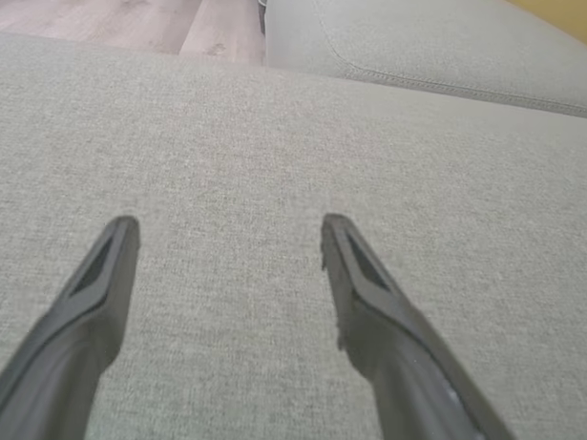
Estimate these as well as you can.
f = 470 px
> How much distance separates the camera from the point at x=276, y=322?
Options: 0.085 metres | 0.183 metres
0.183 metres
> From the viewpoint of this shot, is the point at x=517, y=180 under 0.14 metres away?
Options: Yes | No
No
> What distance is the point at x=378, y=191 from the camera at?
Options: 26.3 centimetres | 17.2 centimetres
26.3 centimetres
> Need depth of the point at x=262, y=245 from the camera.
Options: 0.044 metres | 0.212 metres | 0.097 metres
0.212 metres
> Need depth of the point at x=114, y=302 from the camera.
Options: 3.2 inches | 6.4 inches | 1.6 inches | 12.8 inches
3.2 inches
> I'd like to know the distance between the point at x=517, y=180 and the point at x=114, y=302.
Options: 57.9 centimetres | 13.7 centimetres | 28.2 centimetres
28.2 centimetres
